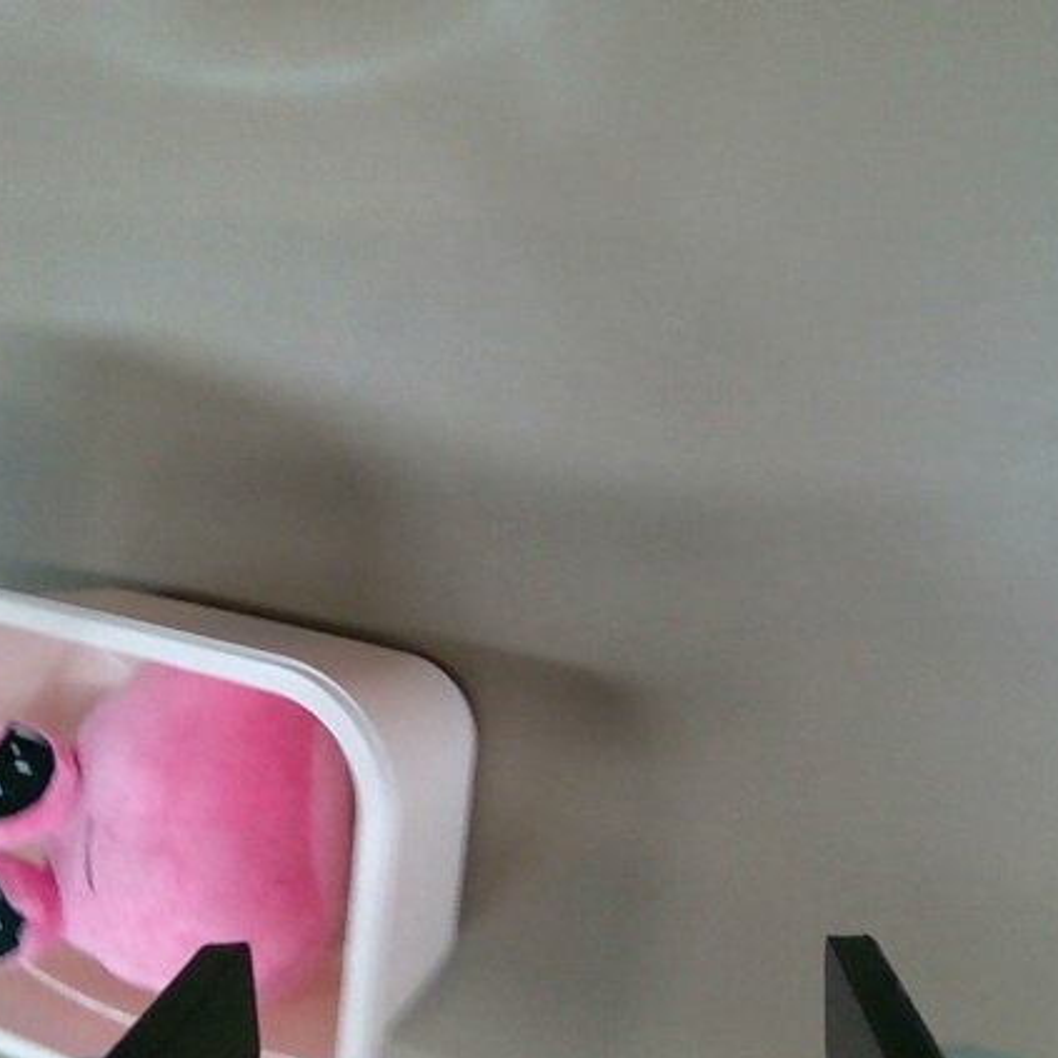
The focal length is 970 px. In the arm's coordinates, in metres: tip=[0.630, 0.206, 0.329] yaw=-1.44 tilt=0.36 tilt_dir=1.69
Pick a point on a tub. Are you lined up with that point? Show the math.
Tub: at (403, 824)
Spot straight below the gripper: (816, 652)
Offset right in the image ≈ -0.163 m
Offset up in the image ≈ -0.066 m
Image right, in the arm's axes = (cos(yaw), sin(yaw)) = (cos(-1.44), sin(-1.44)) = (0.130, -0.991)
Image up, in the arm's axes = (-sin(yaw), cos(yaw)) = (0.991, 0.130)
Move = offset right * image right + offset up * image up = -0.163 * (0.130, -0.991) + (-0.066) * (0.991, 0.130) = (-0.087, 0.153) m
Target = tip + move = (0.630, 0.206) + (-0.087, 0.153) = (0.543, 0.359) m
Length of the move = sqrt((-0.087)^2 + 0.153^2) = 0.176 m
Lined up (within 0.02 m)? 0.176 >= 0.02, so no
